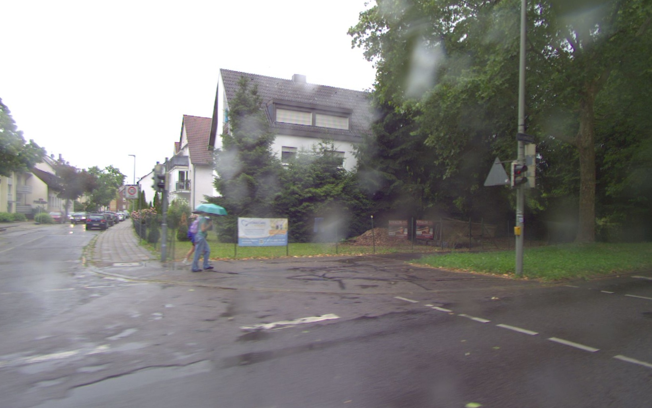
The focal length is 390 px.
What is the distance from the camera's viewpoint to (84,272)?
9952mm

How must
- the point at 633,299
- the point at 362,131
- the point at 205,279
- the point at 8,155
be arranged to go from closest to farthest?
1. the point at 633,299
2. the point at 205,279
3. the point at 362,131
4. the point at 8,155

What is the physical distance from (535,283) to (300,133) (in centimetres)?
2117

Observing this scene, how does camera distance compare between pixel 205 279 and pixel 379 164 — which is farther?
pixel 379 164

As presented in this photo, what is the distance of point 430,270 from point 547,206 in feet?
71.4

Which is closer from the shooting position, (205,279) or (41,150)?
(205,279)

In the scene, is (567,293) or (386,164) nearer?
(567,293)

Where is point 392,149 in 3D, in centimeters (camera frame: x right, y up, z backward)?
(416, 331, -2509)

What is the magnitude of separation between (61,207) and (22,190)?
1650 centimetres

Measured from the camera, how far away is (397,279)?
8960 mm

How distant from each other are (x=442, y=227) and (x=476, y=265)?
13115mm

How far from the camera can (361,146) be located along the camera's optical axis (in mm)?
25521

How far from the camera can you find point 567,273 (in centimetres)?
989

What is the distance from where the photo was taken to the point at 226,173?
22198 mm

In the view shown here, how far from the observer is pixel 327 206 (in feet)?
77.3

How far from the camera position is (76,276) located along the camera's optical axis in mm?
9000

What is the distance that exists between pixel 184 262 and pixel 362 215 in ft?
49.1

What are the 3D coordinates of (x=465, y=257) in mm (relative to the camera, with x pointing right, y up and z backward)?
(4105, -1513, -11711)

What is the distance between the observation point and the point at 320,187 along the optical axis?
76.8 ft

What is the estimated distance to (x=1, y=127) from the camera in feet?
100.0

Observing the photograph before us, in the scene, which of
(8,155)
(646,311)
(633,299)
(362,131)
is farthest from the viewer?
(8,155)

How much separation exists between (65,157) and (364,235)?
58.0 metres

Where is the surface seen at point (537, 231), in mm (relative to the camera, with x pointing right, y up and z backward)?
(16034, -2006, -30493)
